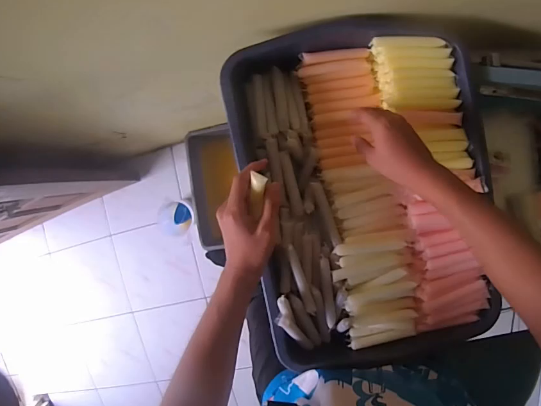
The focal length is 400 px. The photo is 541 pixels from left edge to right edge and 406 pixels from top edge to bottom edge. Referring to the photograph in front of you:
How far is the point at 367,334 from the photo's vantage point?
57.6cm

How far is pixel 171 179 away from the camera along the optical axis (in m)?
1.396

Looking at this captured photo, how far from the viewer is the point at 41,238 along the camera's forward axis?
4.702 feet

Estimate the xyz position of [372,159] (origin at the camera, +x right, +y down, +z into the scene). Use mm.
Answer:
(127, -57, 486)

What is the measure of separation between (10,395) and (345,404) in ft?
7.524

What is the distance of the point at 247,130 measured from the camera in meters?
0.582

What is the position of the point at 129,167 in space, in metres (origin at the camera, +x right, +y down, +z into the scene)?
(-0.484, -0.135, 1.298)

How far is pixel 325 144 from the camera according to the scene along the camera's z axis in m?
0.616

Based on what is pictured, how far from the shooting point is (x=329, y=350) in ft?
1.906

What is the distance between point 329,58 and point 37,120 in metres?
0.596

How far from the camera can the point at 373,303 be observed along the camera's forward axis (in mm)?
572

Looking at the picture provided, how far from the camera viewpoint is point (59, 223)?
4.696 feet

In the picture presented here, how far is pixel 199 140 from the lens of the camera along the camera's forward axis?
1.309m

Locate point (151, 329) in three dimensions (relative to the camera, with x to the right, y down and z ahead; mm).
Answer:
(-474, 476, 1430)
